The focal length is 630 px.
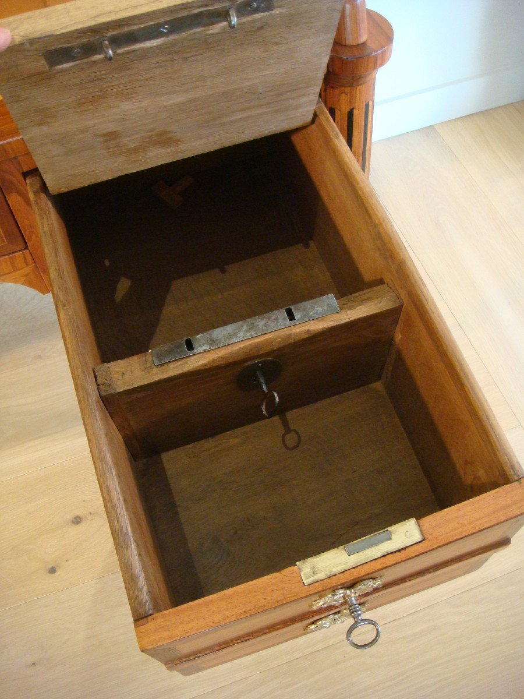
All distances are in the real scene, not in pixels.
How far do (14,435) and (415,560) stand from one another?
776mm

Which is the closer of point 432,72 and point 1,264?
point 1,264

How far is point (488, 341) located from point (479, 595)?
1.48 feet

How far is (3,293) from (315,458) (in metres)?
0.78

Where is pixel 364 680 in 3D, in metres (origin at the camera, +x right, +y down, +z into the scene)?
(0.15, 0.48, 0.92)

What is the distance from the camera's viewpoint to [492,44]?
1.36 m

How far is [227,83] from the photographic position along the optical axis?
73 cm

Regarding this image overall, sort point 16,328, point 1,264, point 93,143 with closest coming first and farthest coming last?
1. point 93,143
2. point 1,264
3. point 16,328

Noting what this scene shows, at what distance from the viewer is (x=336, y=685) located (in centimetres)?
92

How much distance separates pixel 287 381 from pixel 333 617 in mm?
290

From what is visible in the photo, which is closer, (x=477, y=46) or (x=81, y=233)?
(x=81, y=233)

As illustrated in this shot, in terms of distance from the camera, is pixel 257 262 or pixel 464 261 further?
pixel 464 261

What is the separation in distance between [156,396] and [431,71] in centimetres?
104

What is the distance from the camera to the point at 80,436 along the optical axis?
44.3 inches

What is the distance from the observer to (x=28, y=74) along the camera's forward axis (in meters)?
0.60

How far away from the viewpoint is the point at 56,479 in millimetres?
1086

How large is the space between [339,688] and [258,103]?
0.82 metres

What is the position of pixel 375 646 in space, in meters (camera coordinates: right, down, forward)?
(0.17, 0.44, 0.95)

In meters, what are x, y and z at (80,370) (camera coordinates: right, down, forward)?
(-0.20, 0.02, 0.71)

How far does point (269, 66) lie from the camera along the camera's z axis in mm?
734

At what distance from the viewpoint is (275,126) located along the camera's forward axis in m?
0.87

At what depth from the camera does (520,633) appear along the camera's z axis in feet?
3.08

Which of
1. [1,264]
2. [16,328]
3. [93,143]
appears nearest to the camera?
[93,143]
